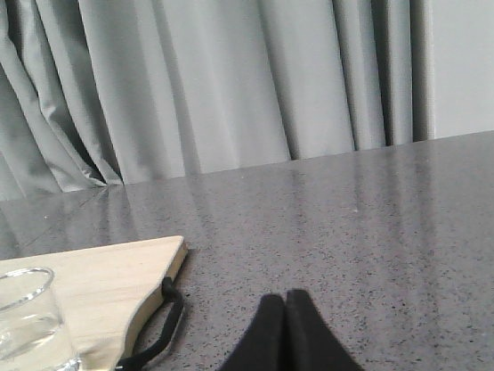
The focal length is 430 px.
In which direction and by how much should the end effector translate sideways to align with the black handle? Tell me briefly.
Just about 9 cm to the left.
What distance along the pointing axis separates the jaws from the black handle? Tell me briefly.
11 cm in the pointing direction.
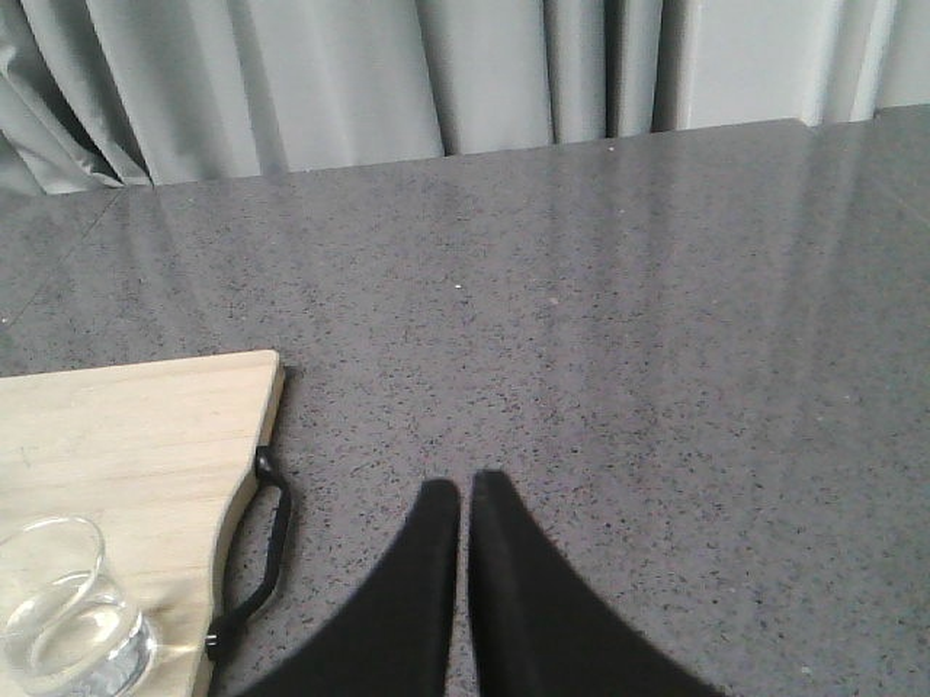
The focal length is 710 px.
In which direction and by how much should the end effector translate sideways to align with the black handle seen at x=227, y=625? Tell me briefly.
Just about 10 cm to the left.
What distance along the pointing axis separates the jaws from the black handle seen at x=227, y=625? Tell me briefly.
14 cm in the pointing direction.
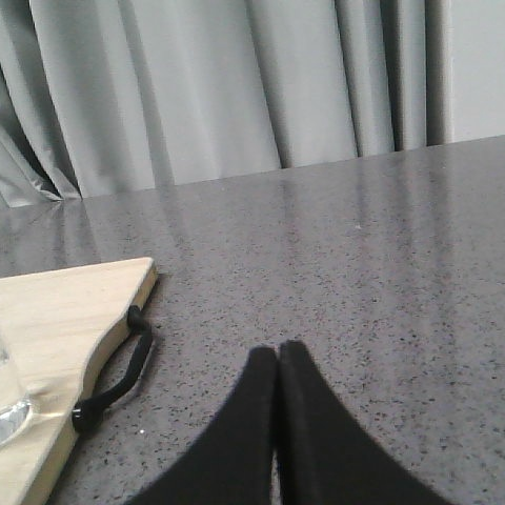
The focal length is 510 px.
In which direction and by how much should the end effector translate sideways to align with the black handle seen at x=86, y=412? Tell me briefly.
Just about 10 cm to the left.
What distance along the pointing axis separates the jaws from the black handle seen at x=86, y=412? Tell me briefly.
12 cm in the pointing direction.
